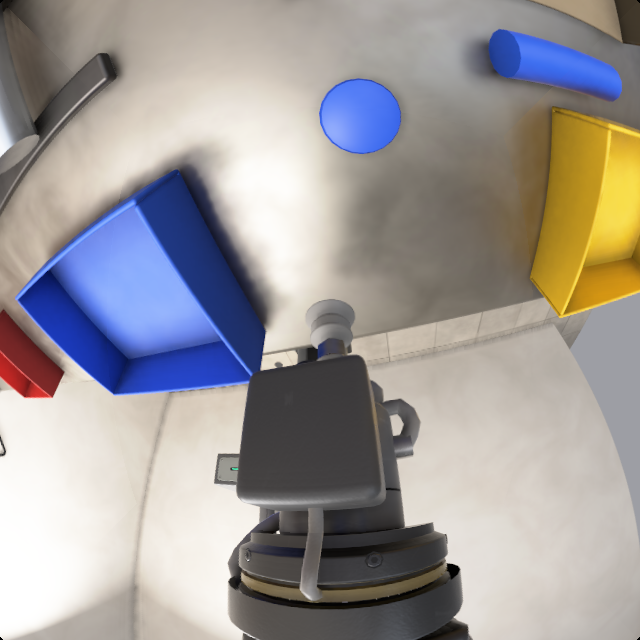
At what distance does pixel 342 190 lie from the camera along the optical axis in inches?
5.04

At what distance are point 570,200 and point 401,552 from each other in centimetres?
18.2

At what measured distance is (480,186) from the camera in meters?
0.122

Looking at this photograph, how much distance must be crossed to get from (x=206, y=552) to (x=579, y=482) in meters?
2.107

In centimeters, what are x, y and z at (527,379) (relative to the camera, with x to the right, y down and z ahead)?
(127.2, 36.5, 129.8)

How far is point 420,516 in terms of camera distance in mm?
1014

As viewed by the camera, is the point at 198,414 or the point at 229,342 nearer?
the point at 229,342

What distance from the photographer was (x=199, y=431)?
5.501ft

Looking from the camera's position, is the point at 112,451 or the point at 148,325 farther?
the point at 112,451

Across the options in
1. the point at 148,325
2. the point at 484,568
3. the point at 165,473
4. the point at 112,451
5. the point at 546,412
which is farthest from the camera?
the point at 165,473

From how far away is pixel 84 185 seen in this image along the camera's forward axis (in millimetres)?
107

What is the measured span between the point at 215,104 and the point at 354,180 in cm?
7.9

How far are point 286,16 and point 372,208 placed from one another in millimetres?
110

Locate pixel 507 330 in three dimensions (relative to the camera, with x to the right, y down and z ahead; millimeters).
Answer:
(1261, 71, 1526)

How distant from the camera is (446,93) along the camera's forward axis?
0.087m

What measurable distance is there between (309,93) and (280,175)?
0.044 meters

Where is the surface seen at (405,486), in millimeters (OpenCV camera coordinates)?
(431, 840, 1146)

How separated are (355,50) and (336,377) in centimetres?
13.3

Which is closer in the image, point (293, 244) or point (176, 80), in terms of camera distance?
point (176, 80)

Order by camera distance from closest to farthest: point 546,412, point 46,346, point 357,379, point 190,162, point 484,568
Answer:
point 357,379
point 190,162
point 46,346
point 484,568
point 546,412

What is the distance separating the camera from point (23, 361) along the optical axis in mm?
191

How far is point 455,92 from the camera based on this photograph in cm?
8.6

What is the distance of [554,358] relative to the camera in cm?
130.6
